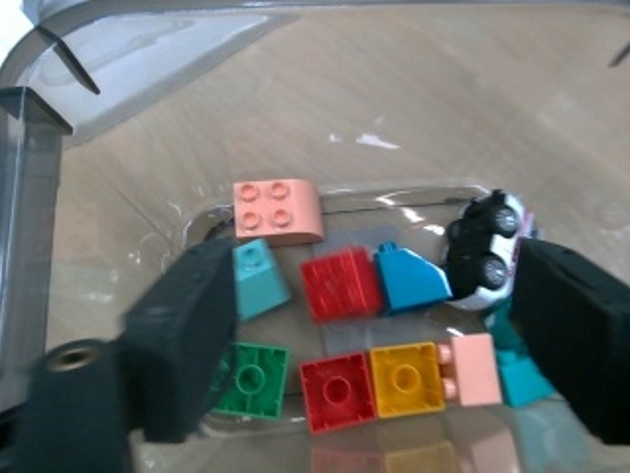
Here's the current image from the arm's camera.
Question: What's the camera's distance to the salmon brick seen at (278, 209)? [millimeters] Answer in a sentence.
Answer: From the lens, the salmon brick seen at (278, 209) is about 228 millimeters away.

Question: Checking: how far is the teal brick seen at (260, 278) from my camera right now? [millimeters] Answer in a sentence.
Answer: From the lens, the teal brick seen at (260, 278) is about 212 millimeters away.

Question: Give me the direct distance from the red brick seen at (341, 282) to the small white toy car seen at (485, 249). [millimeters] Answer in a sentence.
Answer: Measured point to point, the red brick seen at (341, 282) and the small white toy car seen at (485, 249) are 74 millimeters apart.

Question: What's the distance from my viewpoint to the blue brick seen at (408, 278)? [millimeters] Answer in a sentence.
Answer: The distance from the camera to the blue brick seen at (408, 278) is 208 millimeters.

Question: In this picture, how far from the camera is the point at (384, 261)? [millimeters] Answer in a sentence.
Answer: The depth at the point at (384, 261) is 211 millimeters.

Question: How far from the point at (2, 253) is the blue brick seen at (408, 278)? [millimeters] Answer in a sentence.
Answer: The point at (2, 253) lies at a distance from the blue brick seen at (408, 278) of about 158 millimeters.

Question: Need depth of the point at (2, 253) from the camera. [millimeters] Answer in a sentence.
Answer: The point at (2, 253) lies at roughly 115 millimeters from the camera.

